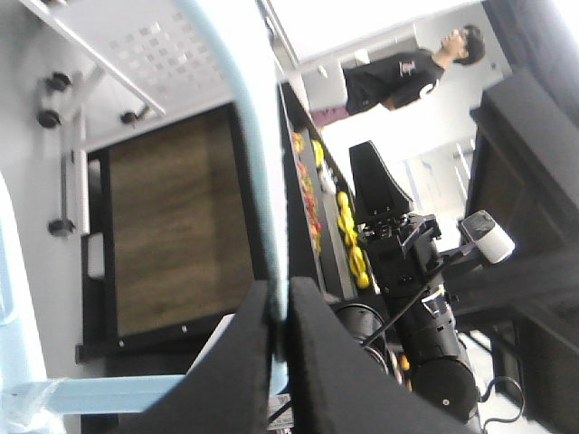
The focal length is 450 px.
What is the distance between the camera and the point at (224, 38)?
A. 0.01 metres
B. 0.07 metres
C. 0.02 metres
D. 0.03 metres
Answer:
B. 0.07 metres
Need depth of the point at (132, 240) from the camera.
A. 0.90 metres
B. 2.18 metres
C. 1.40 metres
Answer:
C. 1.40 metres
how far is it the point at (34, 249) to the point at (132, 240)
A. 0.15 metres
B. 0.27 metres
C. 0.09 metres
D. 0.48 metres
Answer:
B. 0.27 metres
